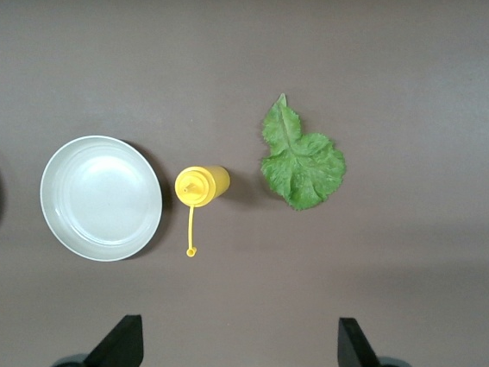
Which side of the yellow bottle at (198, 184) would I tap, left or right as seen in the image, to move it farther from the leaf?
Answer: right
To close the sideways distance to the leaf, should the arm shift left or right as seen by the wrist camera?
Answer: right
